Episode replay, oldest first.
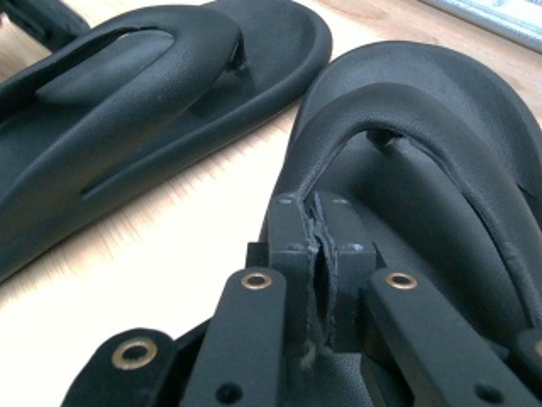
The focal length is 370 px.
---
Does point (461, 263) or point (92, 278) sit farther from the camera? point (92, 278)
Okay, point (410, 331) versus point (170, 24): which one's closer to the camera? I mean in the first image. point (410, 331)
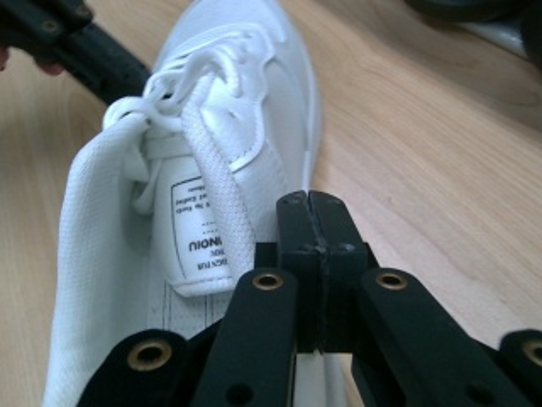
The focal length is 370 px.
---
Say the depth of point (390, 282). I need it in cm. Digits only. 7.3
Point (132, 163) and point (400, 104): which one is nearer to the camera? point (132, 163)
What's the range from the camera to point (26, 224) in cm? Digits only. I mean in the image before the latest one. 17.3
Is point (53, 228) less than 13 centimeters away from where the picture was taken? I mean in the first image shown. No.
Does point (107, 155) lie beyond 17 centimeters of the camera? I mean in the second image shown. No.
